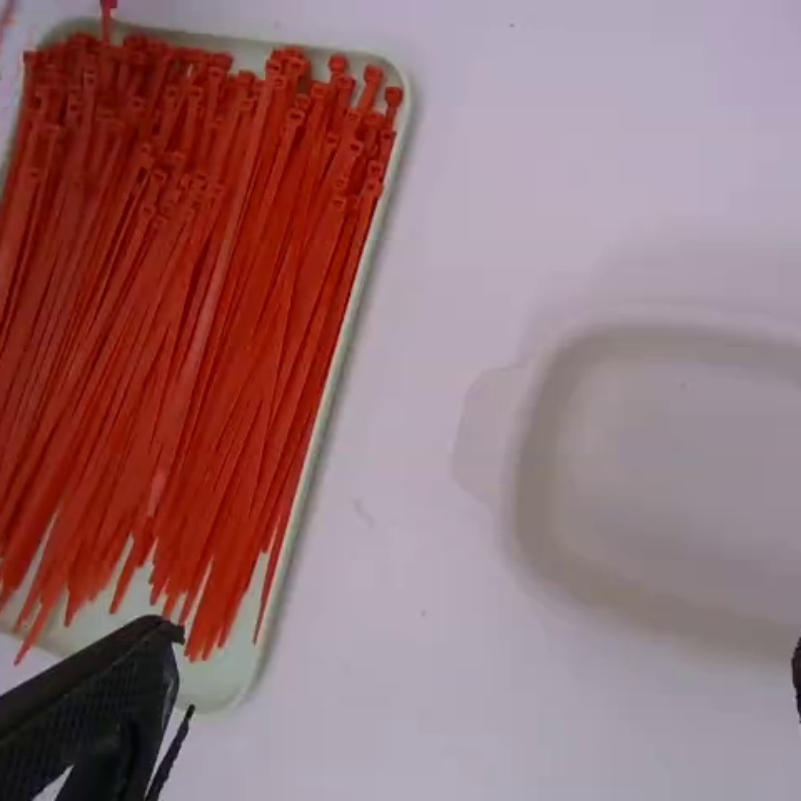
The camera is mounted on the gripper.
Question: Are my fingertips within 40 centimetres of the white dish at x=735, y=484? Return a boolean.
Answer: True

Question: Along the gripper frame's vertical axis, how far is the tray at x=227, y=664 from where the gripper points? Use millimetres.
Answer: 210 millimetres down.

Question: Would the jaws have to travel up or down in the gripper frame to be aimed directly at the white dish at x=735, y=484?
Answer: Down.

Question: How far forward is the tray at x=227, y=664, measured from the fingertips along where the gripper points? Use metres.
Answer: About 0.189 metres.

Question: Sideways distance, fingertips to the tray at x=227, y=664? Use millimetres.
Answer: 144 millimetres to the left.

